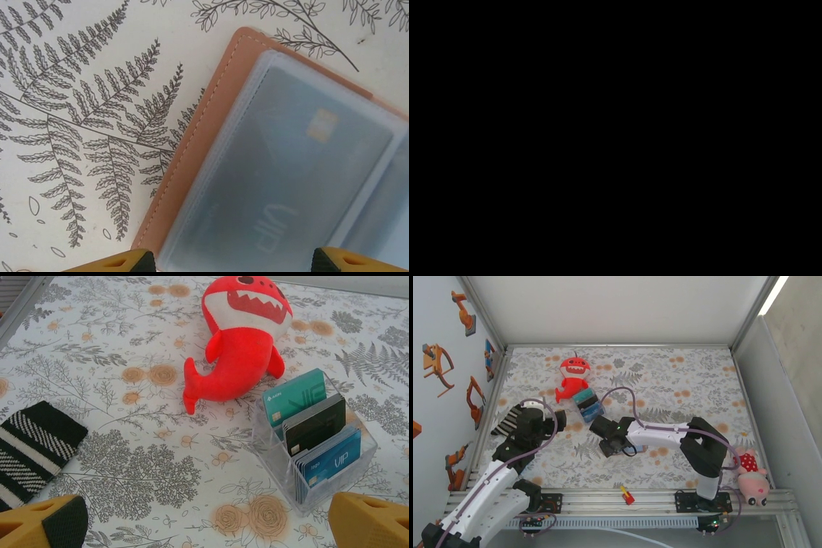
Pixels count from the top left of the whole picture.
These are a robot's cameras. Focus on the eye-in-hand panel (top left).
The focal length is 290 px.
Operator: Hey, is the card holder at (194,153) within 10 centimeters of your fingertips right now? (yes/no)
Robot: Yes.
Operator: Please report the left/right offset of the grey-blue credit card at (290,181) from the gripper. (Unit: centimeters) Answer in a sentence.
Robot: Centering the tool tip on the grey-blue credit card at (290,181) calls for a sideways translation of 2.2 centimeters to the right.
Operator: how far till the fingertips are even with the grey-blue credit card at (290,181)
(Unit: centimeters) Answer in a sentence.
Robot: In the gripper's forward direction, the gap from the tips to the grey-blue credit card at (290,181) measures 2.6 centimeters.
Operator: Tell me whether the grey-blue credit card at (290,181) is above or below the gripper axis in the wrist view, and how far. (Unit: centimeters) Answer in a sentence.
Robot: In the gripper frame, the vertical correction needed to align with the grey-blue credit card at (290,181) is 1.5 centimeters up.
